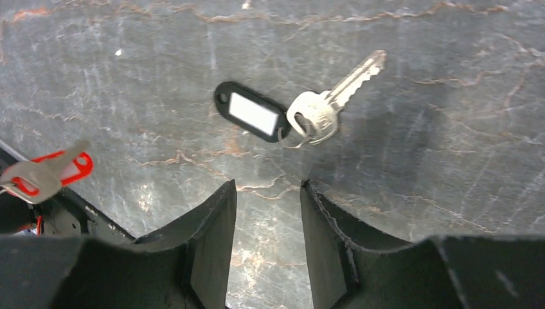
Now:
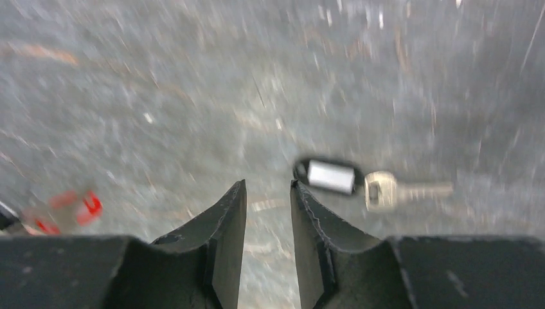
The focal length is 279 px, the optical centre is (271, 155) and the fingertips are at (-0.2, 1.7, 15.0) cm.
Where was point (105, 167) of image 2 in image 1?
[103, 122]
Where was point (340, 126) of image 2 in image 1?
out of view
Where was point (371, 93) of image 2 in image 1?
out of view
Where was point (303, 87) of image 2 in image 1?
out of view
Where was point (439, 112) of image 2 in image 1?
out of view
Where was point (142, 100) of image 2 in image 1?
[107, 32]
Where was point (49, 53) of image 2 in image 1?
[26, 11]
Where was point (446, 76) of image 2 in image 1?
out of view
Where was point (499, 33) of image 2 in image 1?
out of view
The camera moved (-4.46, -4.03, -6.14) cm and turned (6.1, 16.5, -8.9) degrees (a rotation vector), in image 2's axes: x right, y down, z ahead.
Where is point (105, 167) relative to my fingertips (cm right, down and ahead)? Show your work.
In image 1: (103, 122)
Lens distortion: small
Corrected for the turn = (103, 122) rotated by (-6.1, -16.5, 8.9) degrees = (-22, 108)
Shift in x = -22 − 105 = -127 px
Pixels from centre = -22 − 271 = -293 px
Depth = (focal length × move right − pixels from centre × move ahead) / shift = (279 × (-4.46) − (-293) × (-6.14)) / (-127) = (-1244.34 − 1799.02) / (-127) = -3043.36 / (-127) = 24.0 cm
Right of the camera ≈ -14.5 cm
Down from the camera ≈ 1.0 cm
From the fingertips = (right, down, depth) − fingertips = (-14.5, 1.0, 24.0) − (-0.2, 1.7, 15.0) = (-14.3, -0.7, 9.0) cm
Would the fingertips close on that exact spot? no
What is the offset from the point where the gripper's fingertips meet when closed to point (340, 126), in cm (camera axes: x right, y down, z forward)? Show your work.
In image 1: out of view, so can't triangulate
Estimated depth ≈ 18.4 cm
Right of the camera = (x − centre x) × depth / focal length = (340 − 271) × 18.4 / 279 = 4.6 cm
Down from the camera = (y − centre y) × depth / focal length = (126 − 155) × 18.4 / 279 = -1.9 cm
From the fingertips = (right, down, depth) − fingertips = (4.6, -1.9, 18.4) − (-0.2, 1.7, 15.0) = (4.8, -3.6, 3.4) cm
Would the fingertips close on that exact spot? no
